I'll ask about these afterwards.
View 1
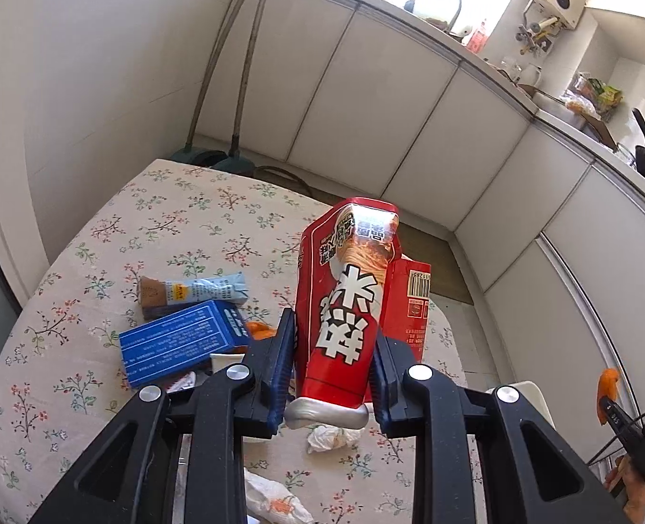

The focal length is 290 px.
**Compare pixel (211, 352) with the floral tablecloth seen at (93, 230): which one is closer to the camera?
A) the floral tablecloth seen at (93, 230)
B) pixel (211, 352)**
B

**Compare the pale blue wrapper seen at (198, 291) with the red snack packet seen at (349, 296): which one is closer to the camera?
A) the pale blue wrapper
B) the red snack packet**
B

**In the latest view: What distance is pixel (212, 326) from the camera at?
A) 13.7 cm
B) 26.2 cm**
B

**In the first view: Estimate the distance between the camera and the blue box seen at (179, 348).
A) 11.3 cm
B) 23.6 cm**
B

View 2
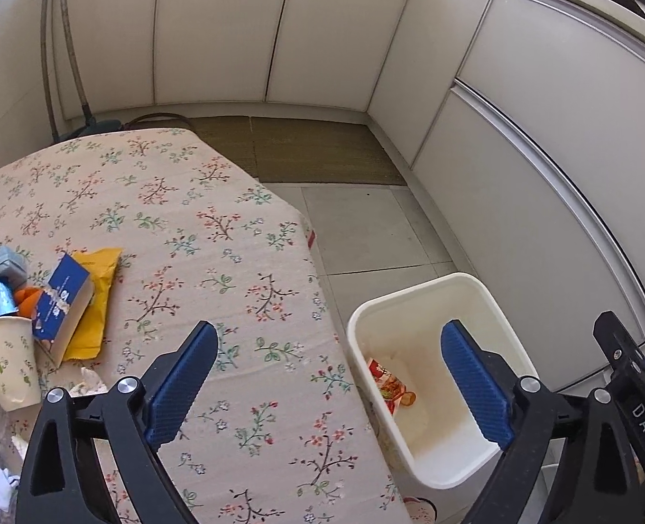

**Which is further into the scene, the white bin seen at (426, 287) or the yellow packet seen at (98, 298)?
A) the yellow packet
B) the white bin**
B

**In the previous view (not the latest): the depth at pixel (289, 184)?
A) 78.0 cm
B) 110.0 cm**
B

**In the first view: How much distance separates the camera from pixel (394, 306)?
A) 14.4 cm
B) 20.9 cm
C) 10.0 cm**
A

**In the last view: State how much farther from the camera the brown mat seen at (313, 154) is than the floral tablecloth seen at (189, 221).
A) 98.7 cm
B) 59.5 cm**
B

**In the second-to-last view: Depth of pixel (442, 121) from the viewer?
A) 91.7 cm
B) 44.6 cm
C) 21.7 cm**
A

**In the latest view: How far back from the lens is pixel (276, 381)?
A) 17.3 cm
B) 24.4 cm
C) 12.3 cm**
B

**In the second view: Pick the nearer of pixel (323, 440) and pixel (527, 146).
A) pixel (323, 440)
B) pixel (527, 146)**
A

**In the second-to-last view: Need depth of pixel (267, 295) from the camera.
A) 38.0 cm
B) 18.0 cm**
A

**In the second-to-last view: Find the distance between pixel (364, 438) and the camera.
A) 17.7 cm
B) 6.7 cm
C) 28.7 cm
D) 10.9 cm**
C

